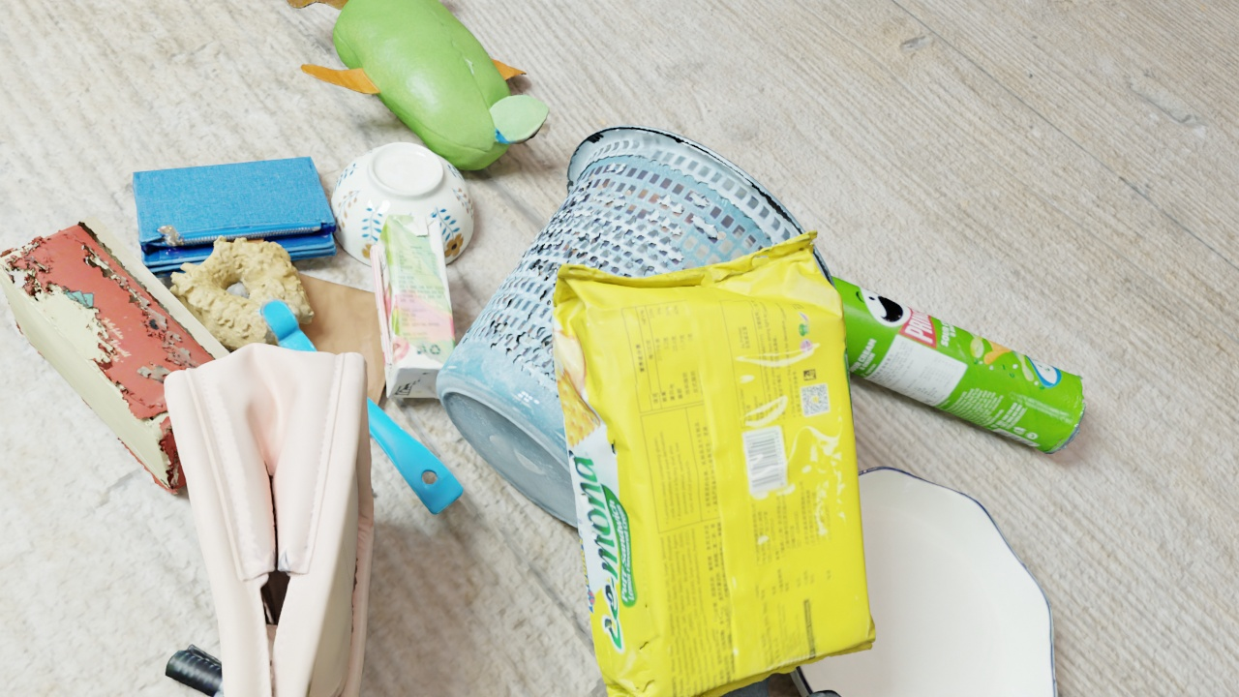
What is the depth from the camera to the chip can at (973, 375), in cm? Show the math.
Edge pixels: (846, 326), (1080, 422)
Physical span across the view ≈ 20.6 cm
Span in the image = √((1080 − 846)² + (422 − 326)²) = 253 px
Focal length ≈ 890 px
Depth = focal length × physical span ÷ span in the image = 890 × 20.6 ÷ 253 = 72.5 cm
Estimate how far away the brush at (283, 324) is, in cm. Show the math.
Edge pixels: (212, 251), (458, 497)
Physical span across the view ≈ 22.7 cm
Span in the image = √((458 − 212)² + (497 − 251)²) = 348 px
Depth = focal length × physical span ÷ span in the image = 890 × 22.7 ÷ 348 = 58.1 cm
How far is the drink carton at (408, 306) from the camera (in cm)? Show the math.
Edge pixels: (402, 215), (425, 398)
Physical span across the view ≈ 13.0 cm
Span in the image = √((425 − 402)² + (398 − 215)²) = 184 px
Depth = focal length × physical span ÷ span in the image = 890 × 13.0 ÷ 184 = 62.9 cm
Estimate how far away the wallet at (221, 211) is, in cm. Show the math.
Edge pixels: (137, 224), (329, 203)
Physical span across the view ≈ 14.4 cm
Span in the image = √((329 − 137)² + (224 − 203)²) = 193 px
Depth = focal length × physical span ÷ span in the image = 890 × 14.4 ÷ 193 = 66.4 cm
